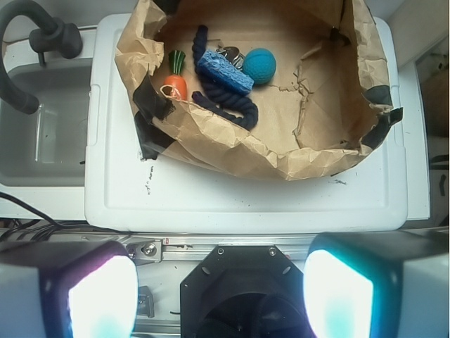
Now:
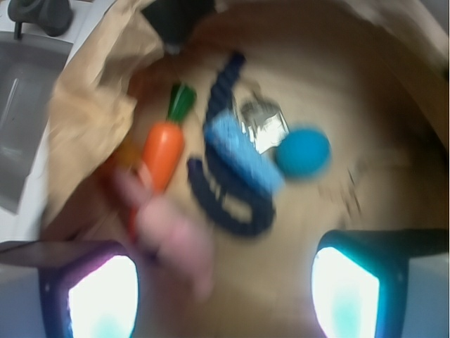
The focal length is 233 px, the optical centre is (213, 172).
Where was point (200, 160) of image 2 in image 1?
[199, 92]
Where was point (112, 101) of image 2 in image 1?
[151, 44]
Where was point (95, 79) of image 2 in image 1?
[141, 34]
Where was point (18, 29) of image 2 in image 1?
[42, 57]
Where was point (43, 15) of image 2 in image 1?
[65, 39]
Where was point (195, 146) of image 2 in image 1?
[193, 89]
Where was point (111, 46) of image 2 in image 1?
[145, 18]
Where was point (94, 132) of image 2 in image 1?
[147, 58]
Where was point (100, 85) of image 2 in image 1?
[143, 37]
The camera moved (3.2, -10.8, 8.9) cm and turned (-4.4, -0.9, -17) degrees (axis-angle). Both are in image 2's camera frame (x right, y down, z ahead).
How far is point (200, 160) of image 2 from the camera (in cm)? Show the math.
In image 1: (199, 92)
Lens distortion: small
With the camera's turn undone = (199, 92) rotated by (4.4, 0.9, 17) degrees = (230, 72)
Shift in y = 72 - 160 = -88 px
Pixels from centre = 72 - 172 = -100 px
Depth = (focal length · move down - pixels from centre · move ahead) / shift = (233 · (-10.8) - (-100) · 8.9) / (-88) = (-2516.4 - (-890)) / (-88) = -1626.4 / (-88) = 18.5 cm
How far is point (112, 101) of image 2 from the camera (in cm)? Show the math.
In image 1: (151, 44)
Lens distortion: small
With the camera's turn undone = (151, 44) rotated by (4.4, 0.9, 17) degrees = (197, 7)
Shift in y = 7 - 101 = -94 px
Pixels from centre = 7 - 172 = -165 px
Depth = (focal length · move down - pixels from centre · move ahead) / shift = (233 · (-10.8) - (-165) · 8.9) / (-94) = (-2516.4 - (-1468.5)) / (-94) = -1047.9 / (-94) = 11.1 cm
